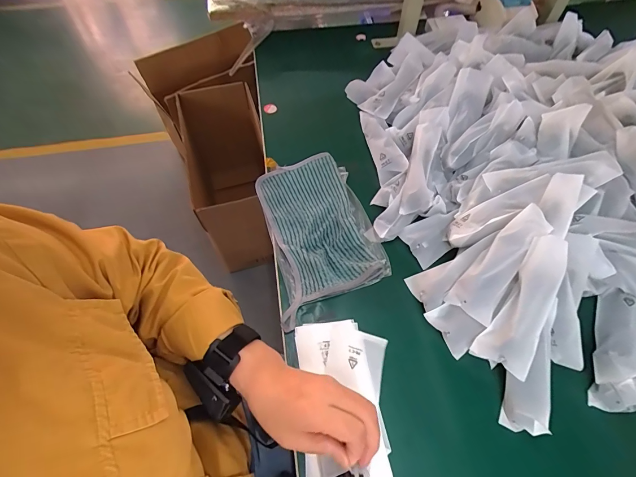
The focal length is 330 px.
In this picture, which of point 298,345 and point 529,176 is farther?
point 529,176

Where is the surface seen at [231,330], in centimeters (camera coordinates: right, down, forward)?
(-9.1, 9.7, 34.8)

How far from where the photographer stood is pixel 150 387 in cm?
24.4

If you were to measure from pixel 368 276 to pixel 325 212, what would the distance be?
4.75 inches

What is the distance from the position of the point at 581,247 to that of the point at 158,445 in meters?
0.47

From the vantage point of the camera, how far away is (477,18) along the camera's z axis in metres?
0.74

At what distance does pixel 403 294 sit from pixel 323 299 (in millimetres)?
104

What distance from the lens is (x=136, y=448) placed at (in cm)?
21.5

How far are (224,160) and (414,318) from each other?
1.30 m

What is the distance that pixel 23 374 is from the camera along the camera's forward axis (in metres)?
0.18

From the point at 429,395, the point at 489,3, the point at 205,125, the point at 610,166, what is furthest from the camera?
the point at 205,125

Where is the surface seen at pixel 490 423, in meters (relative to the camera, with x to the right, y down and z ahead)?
(0.192, 0.206, 0.366)

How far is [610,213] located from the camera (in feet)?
1.40

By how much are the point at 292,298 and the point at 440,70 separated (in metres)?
0.46

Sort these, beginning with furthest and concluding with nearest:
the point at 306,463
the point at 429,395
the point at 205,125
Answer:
the point at 205,125, the point at 429,395, the point at 306,463

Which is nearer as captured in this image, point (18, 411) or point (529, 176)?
point (18, 411)

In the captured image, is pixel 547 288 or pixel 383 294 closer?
pixel 547 288

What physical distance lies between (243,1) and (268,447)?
31.93 inches

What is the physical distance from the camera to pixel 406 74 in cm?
58.9

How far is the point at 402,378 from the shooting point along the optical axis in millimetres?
390

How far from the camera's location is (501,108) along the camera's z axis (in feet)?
1.62

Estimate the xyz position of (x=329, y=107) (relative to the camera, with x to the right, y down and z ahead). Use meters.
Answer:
(0.022, -0.265, 0.668)

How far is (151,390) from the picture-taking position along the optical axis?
0.24 metres
